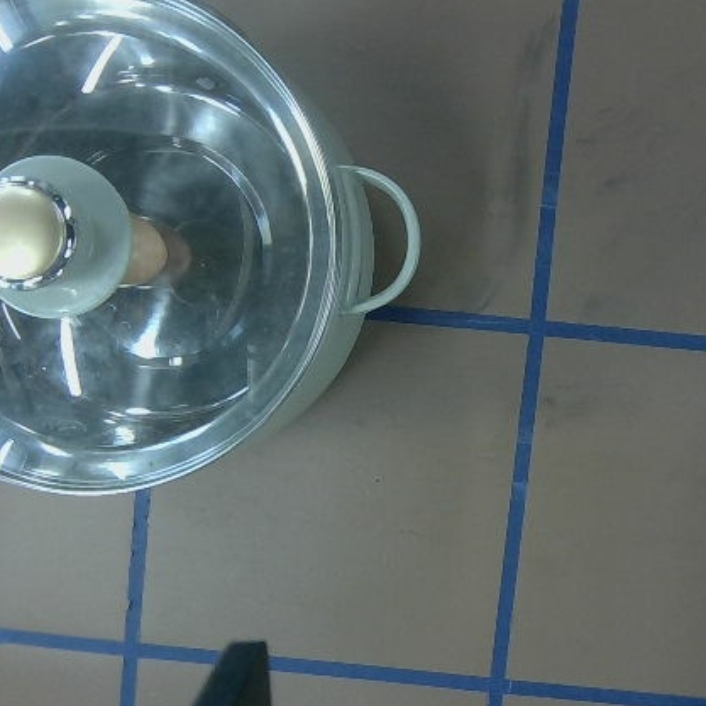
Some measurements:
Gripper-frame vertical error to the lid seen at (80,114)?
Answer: 0.170 m up in the tool frame.
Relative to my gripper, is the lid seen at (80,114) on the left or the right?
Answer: The lid seen at (80,114)? left.
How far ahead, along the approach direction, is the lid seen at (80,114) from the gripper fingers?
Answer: Approx. 0.286 m.
